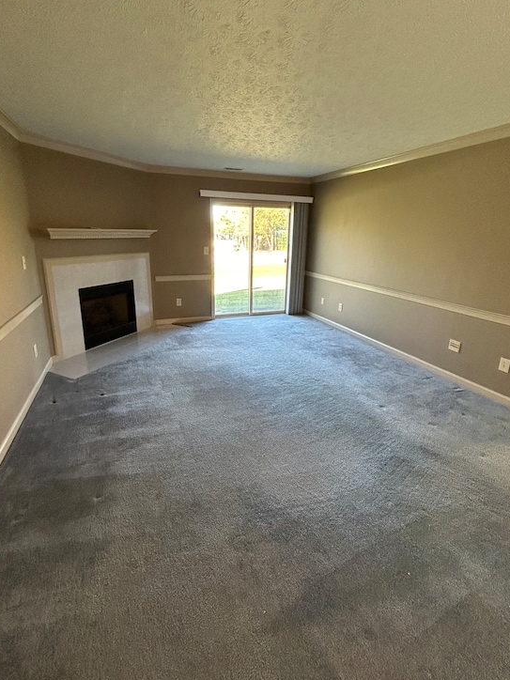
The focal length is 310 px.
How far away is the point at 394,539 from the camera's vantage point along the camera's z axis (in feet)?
5.66

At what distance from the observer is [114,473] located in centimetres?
208

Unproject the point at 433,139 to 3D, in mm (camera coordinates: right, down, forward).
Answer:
(1779, -2018, 3050)

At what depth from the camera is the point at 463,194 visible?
10.2 feet

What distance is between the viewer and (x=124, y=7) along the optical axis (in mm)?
1196

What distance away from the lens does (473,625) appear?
1390 millimetres

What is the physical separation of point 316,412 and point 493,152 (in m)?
2.84

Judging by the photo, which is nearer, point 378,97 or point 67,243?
point 378,97

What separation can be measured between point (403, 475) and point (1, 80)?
11.8 ft

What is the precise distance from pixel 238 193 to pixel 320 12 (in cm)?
389

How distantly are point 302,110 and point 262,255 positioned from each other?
134 inches

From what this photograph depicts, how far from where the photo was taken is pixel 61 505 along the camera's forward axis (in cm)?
183

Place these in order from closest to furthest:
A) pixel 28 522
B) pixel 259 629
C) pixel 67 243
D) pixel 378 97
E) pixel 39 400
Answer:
pixel 259 629 → pixel 28 522 → pixel 378 97 → pixel 39 400 → pixel 67 243

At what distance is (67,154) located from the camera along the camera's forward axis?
10.9ft

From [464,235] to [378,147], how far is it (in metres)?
1.32

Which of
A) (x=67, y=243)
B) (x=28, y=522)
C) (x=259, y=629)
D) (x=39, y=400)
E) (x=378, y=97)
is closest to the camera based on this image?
(x=259, y=629)

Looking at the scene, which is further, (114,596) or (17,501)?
(17,501)

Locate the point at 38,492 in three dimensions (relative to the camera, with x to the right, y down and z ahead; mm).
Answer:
(-1298, 899, 1909)

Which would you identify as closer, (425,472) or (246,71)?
(246,71)

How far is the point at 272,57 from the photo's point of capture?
61.5 inches

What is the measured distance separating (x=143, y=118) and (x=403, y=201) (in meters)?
3.02

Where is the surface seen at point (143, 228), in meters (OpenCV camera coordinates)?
(-1.68, -1.69, 4.54)

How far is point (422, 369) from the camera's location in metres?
3.78
